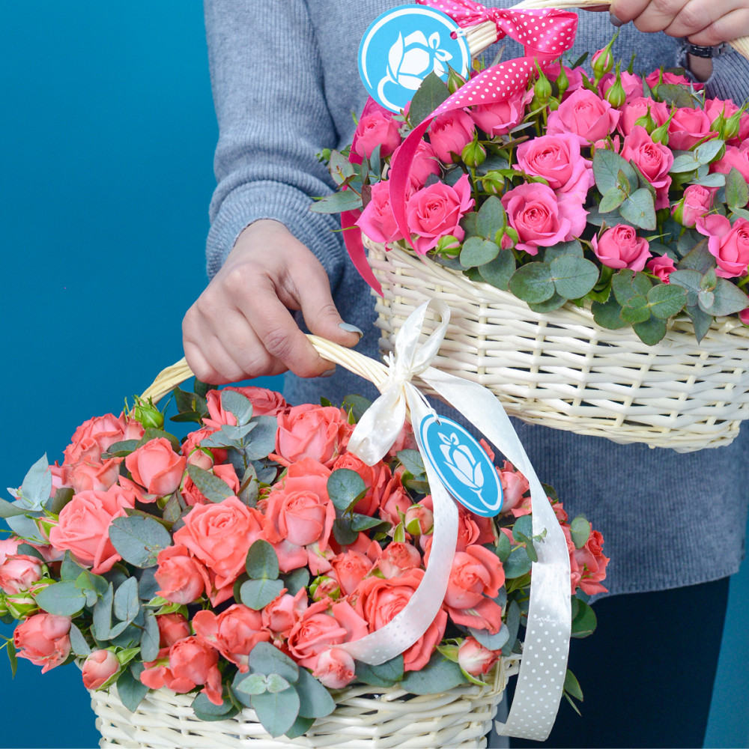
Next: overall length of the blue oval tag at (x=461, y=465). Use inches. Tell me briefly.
around 2.9 inches

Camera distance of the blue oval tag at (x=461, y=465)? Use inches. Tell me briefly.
It's roughly 26.6 inches from the lens.

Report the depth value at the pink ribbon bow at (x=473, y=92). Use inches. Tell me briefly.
I'd estimate 26.4 inches.

